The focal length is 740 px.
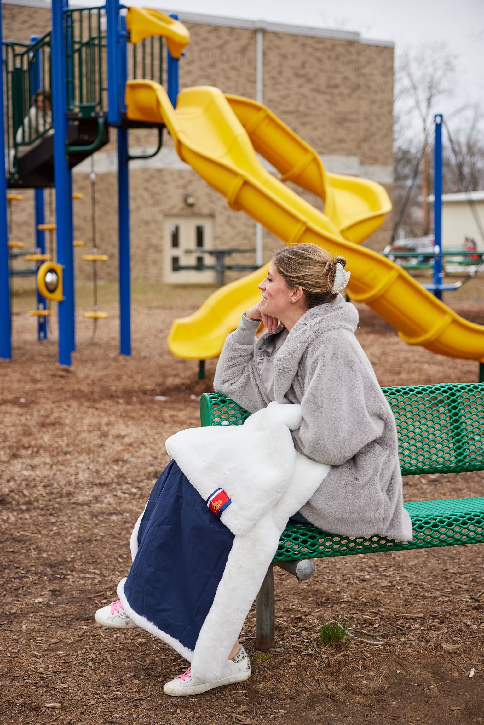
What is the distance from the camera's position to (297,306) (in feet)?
7.91

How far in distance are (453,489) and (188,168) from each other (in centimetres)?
1975

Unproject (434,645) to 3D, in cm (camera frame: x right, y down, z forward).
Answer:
(69, 102, 264)

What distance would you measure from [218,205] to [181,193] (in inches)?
50.6

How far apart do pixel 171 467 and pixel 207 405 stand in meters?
0.42

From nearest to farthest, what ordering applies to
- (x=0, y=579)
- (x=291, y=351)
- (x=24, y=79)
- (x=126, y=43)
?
(x=291, y=351), (x=0, y=579), (x=126, y=43), (x=24, y=79)

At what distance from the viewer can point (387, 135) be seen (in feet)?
84.9

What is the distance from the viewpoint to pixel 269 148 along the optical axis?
29.2 feet

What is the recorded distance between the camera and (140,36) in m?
7.95

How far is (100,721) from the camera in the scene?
7.07 ft

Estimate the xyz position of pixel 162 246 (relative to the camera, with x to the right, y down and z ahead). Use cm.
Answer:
(-247, -360, 2289)

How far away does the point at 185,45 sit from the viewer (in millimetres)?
8320

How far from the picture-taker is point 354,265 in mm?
6480

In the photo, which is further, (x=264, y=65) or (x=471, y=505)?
(x=264, y=65)

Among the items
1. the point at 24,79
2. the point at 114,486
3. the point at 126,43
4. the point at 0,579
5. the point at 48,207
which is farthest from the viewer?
the point at 48,207

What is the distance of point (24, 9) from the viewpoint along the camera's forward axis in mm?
21109

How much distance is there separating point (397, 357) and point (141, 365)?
10.6 ft

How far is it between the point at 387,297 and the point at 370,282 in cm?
22

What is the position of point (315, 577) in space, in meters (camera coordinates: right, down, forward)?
(0.33, 0.96, 3.27)

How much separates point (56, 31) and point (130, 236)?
14.9 metres

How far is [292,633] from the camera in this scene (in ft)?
8.92

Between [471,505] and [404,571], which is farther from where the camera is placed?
[404,571]

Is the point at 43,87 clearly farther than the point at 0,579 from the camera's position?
Yes
